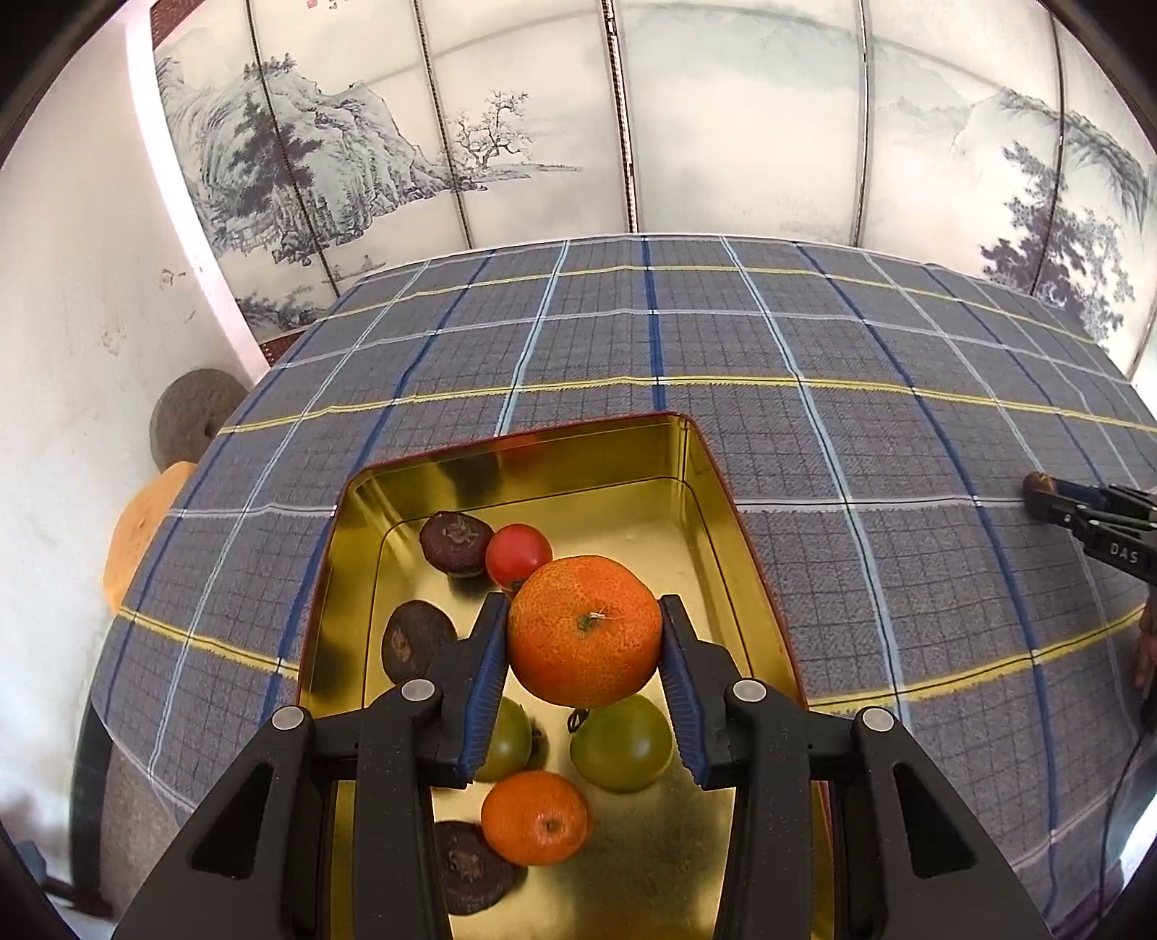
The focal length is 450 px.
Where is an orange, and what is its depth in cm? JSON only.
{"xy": [584, 631], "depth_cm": 9.3}
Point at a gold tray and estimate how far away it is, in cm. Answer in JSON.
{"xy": [636, 491], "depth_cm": 23.9}
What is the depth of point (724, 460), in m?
0.249
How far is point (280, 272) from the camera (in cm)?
110.6
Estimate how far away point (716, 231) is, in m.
0.790
